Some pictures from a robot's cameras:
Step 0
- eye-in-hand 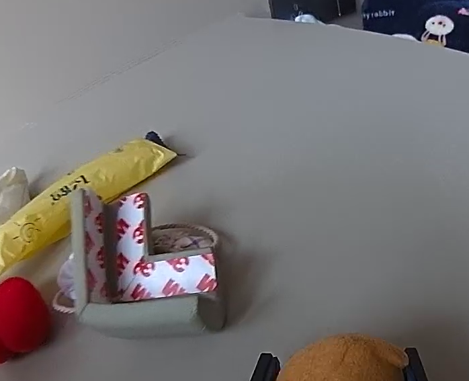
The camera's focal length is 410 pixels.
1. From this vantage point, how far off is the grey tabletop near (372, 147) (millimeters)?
~227 mm
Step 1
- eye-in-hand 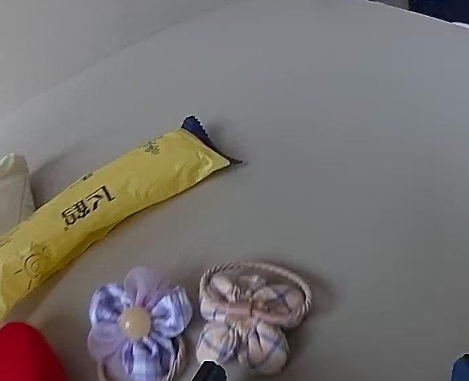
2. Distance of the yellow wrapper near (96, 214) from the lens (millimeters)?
~175 mm
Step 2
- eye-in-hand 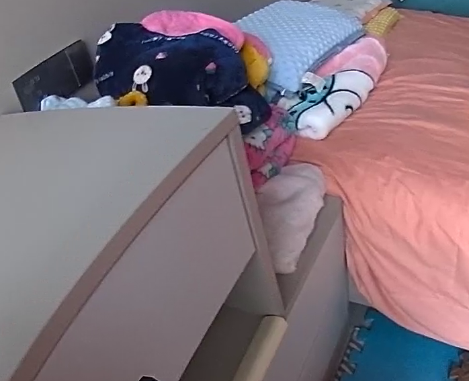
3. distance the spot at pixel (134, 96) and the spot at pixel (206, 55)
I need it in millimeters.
~129 mm
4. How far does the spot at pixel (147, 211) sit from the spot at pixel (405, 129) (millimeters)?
~658 mm
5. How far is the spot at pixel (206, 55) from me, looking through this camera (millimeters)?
~632 mm
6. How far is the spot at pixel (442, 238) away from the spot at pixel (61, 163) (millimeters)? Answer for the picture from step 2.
~617 mm
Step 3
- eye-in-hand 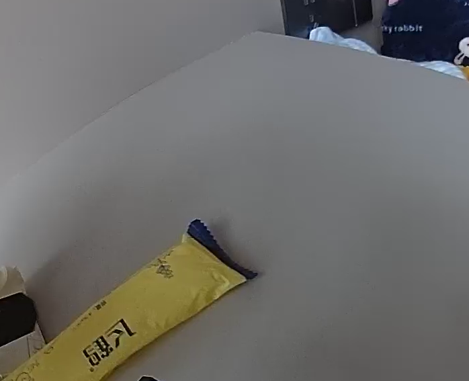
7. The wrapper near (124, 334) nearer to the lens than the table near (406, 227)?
yes
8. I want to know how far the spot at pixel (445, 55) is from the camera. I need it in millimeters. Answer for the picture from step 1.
~266 mm
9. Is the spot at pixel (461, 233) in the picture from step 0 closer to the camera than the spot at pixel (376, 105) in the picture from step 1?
yes
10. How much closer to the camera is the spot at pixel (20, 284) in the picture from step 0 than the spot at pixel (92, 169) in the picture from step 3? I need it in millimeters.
138 mm
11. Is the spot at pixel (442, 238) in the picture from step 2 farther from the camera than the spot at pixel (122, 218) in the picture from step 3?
yes
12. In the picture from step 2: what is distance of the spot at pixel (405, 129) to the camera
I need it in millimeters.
~800 mm
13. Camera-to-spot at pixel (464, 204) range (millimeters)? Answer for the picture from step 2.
~631 mm
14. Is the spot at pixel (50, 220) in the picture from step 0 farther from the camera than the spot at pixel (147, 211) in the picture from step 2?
no
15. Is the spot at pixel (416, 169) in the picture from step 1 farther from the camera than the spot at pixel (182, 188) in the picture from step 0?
no
